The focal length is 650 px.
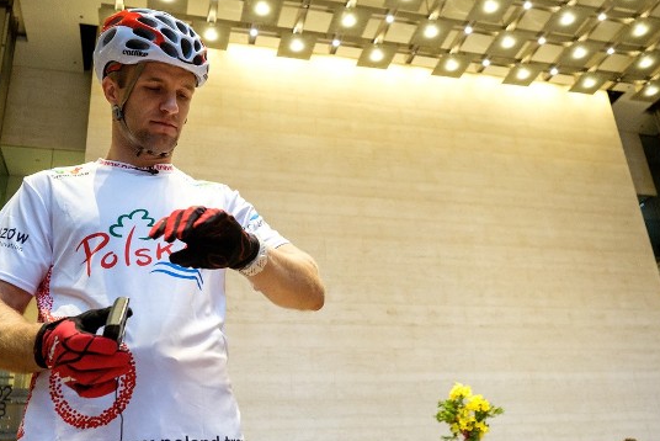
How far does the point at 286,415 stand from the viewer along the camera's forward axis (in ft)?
38.7

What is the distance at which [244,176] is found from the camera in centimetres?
1378

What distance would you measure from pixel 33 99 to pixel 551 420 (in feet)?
44.5

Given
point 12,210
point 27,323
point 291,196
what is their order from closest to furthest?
point 27,323 < point 12,210 < point 291,196

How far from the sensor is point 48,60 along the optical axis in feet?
51.1

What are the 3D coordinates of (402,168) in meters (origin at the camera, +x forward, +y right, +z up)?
(14.95, 1.63, 1.18)

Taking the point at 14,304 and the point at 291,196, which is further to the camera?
the point at 291,196

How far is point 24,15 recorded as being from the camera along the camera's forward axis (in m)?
14.2

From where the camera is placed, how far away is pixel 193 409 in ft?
3.28

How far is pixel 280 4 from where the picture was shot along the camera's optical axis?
1340cm

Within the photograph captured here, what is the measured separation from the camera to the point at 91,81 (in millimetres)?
15688

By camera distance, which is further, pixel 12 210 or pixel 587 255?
pixel 587 255

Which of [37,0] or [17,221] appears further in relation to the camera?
[37,0]

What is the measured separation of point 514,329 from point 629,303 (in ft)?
10.7

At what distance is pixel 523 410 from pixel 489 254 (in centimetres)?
342

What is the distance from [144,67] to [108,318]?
58 cm

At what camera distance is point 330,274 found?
13165 mm

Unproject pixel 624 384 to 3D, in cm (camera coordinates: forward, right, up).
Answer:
(1397, 629, -352)

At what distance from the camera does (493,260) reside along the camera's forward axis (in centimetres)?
1446

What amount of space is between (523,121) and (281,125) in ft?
20.7

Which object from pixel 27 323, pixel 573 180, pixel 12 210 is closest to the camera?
pixel 27 323

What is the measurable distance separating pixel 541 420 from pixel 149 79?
1328cm

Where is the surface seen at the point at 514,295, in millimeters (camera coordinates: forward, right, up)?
(14247, 3997, -1631)
